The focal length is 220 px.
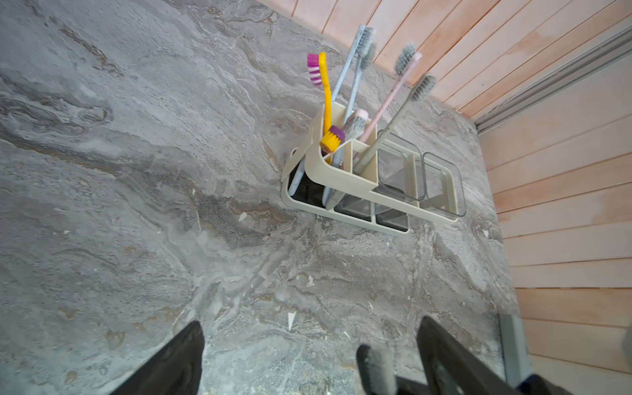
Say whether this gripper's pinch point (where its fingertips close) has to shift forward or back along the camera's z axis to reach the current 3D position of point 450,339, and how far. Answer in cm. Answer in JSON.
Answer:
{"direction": "back", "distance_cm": 1.8}

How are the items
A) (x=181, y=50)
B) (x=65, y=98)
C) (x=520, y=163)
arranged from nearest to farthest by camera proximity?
(x=65, y=98) < (x=181, y=50) < (x=520, y=163)

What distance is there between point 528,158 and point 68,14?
0.90m

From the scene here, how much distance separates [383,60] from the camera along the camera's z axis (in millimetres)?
515

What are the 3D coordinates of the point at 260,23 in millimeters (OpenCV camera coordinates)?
(-85, -285, 378)

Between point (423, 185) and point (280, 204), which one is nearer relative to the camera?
point (423, 185)

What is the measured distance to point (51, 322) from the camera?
18.3cm

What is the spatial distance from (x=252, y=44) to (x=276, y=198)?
0.807 ft

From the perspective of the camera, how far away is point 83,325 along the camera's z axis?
7.51 inches

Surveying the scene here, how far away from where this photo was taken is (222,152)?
28.7 centimetres

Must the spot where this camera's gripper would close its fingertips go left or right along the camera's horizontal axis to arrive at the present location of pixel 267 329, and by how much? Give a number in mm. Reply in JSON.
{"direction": "left", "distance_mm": 49}

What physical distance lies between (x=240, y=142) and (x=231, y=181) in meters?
0.06

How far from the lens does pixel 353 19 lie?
0.45 metres

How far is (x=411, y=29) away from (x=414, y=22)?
0.01m

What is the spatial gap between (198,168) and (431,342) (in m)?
0.27

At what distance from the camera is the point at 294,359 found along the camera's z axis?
0.838 feet

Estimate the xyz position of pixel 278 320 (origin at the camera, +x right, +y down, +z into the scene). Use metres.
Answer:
(-0.037, 0.130, 0.260)

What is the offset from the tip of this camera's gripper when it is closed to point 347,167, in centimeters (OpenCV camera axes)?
(3.8, -8.4, 13.1)

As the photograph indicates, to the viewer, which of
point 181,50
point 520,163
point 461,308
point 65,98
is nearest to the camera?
point 65,98

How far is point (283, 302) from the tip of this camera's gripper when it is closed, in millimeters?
187

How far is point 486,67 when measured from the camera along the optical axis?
1.717ft

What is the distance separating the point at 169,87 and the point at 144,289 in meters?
0.23

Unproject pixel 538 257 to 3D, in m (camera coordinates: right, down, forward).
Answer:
(0.542, 0.123, 0.523)

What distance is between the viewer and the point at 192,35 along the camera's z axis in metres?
0.32

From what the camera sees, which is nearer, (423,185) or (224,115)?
(423,185)

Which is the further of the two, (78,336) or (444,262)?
(444,262)

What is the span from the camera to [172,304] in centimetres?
22.2
